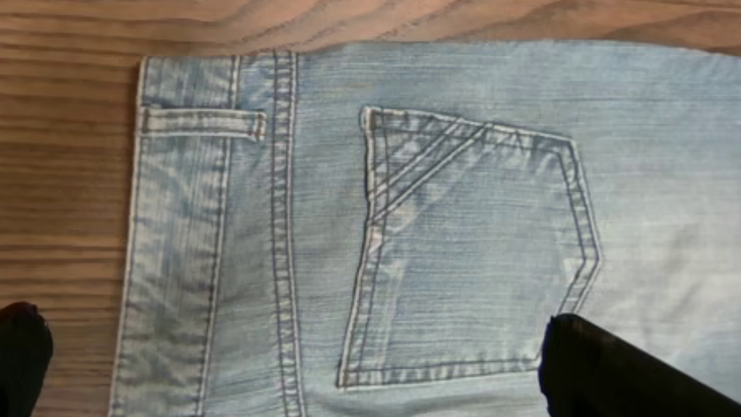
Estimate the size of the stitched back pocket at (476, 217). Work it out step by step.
Physical size ≈ 12.6 cm
Edge pixels: (463, 377), (485, 125)
Size in pixels = √((485 − 463)² + (377 − 125)²) = 253 px
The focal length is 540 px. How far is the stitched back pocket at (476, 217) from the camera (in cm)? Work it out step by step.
Depth = focal length × physical size / size in pixels = 540 × 12.6 / 253 = 26.9 cm
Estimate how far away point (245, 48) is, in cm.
24.4
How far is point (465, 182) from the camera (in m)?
0.26
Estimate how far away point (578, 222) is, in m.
0.27
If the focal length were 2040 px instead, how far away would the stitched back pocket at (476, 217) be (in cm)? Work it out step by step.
Depth = focal length × physical size / size in pixels = 2040 × 12.6 / 253 = 101.6 cm
